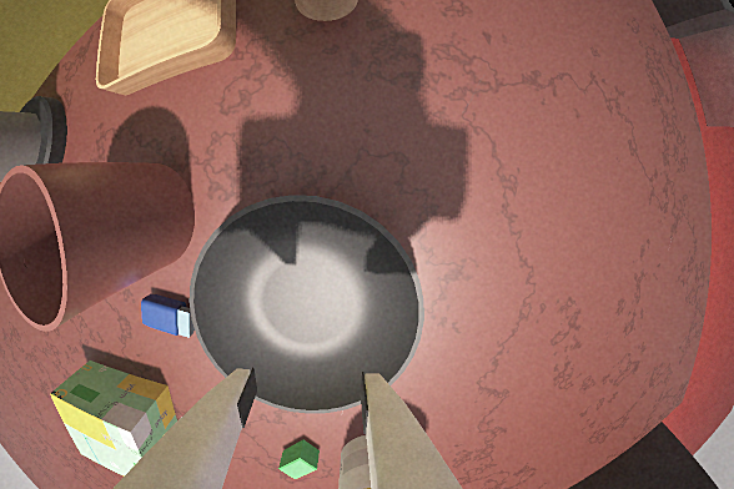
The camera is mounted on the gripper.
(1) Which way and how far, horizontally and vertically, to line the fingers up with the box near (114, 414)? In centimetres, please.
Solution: left: 16.2 centimeters, then down: 8.4 centimeters
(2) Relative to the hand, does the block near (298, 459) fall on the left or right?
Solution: left
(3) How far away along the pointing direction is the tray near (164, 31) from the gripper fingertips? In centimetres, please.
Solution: roughly 8.9 centimeters
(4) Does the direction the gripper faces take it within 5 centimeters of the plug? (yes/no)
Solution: no
